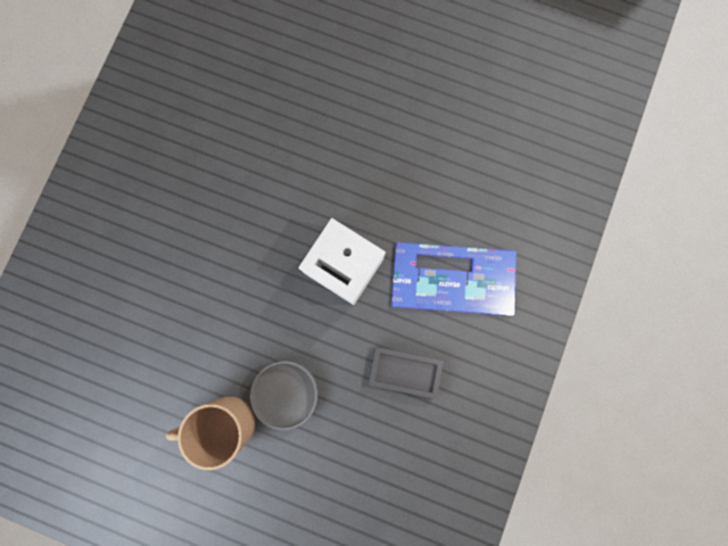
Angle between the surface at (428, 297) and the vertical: 90 deg
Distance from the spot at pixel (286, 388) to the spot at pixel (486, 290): 34 centimetres
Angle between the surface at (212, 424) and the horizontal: 0 deg
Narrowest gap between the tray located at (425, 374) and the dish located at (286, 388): 8 centimetres
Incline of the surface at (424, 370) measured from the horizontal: 1 deg
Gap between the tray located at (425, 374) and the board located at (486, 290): 6 centimetres
